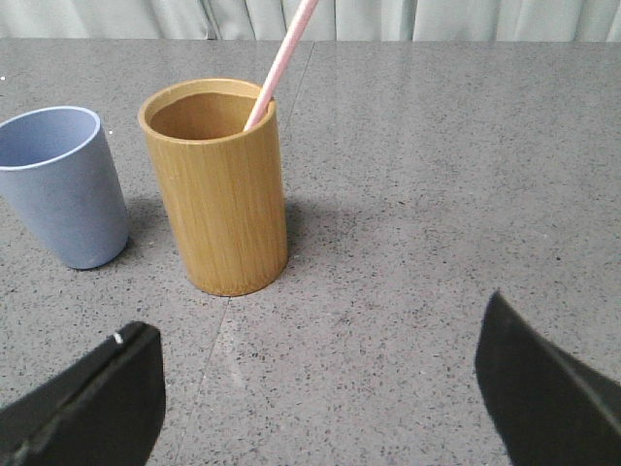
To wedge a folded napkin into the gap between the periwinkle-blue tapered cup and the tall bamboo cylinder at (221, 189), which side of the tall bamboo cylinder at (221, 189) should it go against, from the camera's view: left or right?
Left.
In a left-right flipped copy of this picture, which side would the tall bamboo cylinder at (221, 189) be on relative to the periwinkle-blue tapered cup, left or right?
Left.
